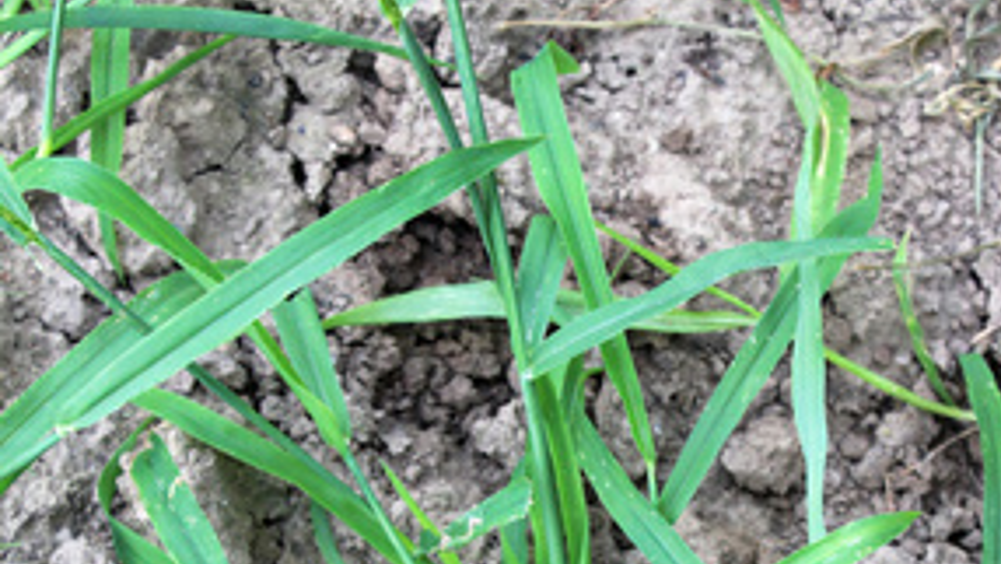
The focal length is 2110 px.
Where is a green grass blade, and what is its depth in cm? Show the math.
Pixel: (267, 289)
Edge pixels: (1, 457), (512, 141)
Span in pixels = sqrt((512 - 1)^2 + (457 - 141)^2) = 601 px
Real span: about 10.1 cm
Depth = focal length * real span / span in pixels = 2110 * 10.1 / 601 = 35.5 cm
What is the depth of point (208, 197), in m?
0.460
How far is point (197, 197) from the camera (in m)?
0.458
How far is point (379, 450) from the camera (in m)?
0.457
